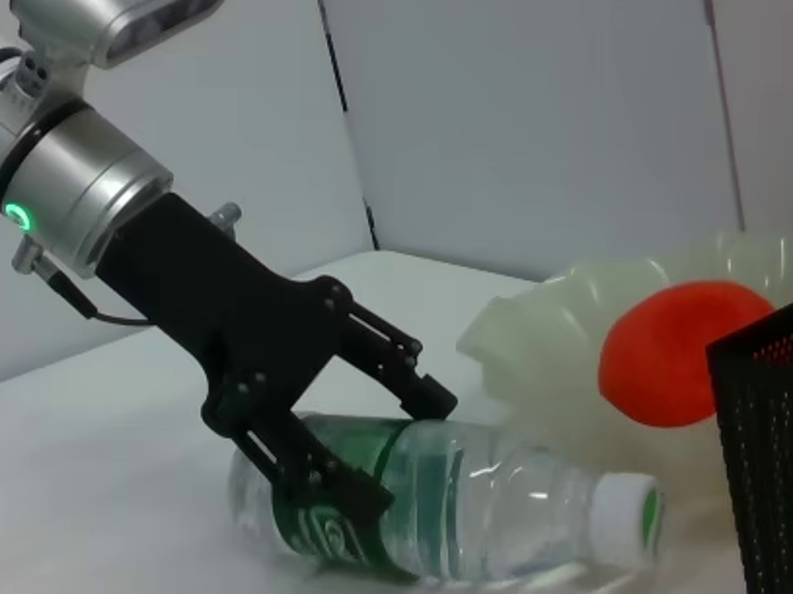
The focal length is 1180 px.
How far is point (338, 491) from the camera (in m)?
0.433
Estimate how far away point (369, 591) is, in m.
0.475
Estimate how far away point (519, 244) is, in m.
0.829
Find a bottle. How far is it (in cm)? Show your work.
Location: (488, 511)
Edge pixels: (436, 582), (454, 423)
Size in the image = sqrt((454 - 436)^2 + (582 - 423)^2) = 160 px
Physical size ≈ 6.1 cm
Depth = focal length * physical size / size in the image = 1180 * 6.1 / 160 = 45.0 cm
